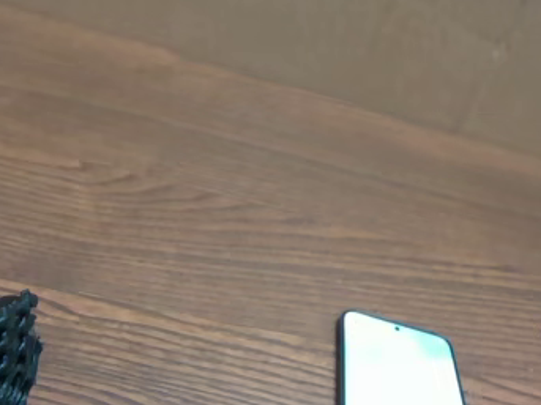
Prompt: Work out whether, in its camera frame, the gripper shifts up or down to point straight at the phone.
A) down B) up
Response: A

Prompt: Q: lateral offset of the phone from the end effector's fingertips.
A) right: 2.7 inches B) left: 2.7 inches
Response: A

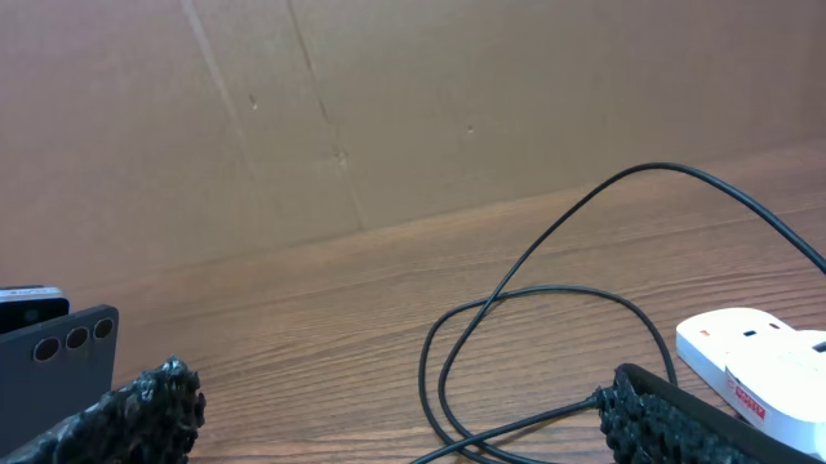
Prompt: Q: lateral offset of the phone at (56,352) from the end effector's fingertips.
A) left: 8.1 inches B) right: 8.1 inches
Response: A

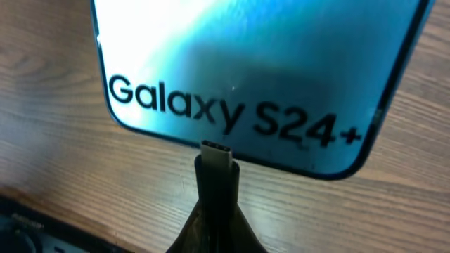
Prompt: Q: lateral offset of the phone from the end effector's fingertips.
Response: Right: 0.4 inches

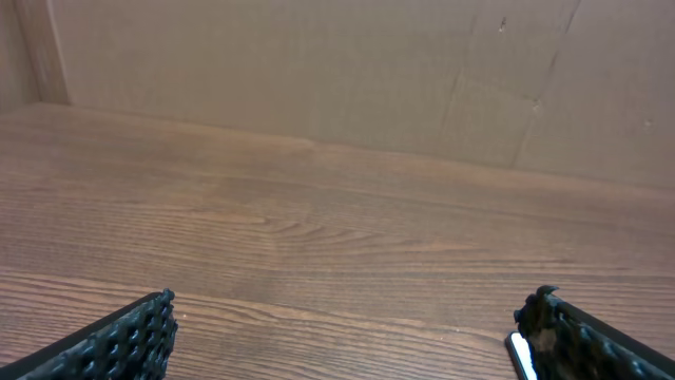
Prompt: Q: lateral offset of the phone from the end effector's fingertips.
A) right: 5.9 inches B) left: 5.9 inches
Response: A

